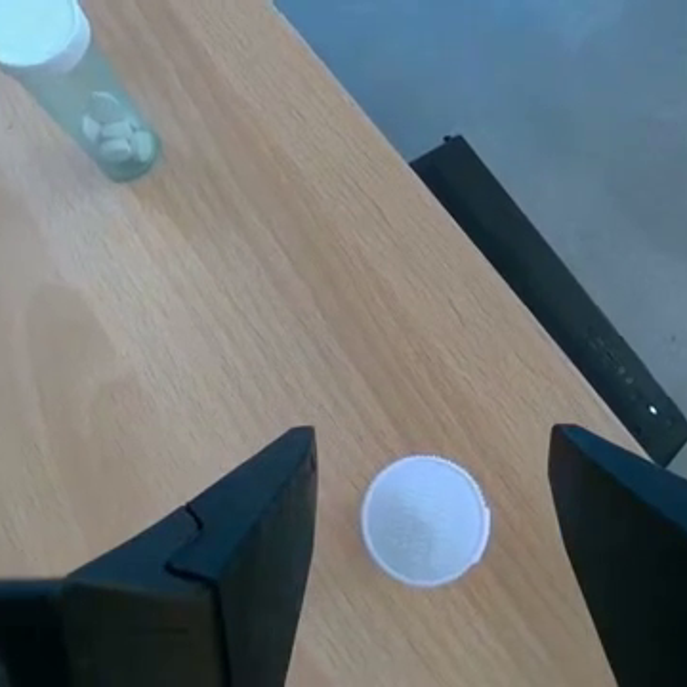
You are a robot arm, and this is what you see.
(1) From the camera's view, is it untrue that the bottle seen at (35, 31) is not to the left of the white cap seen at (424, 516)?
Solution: Yes
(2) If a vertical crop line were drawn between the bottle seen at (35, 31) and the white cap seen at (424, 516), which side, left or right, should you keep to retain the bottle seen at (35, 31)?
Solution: Left
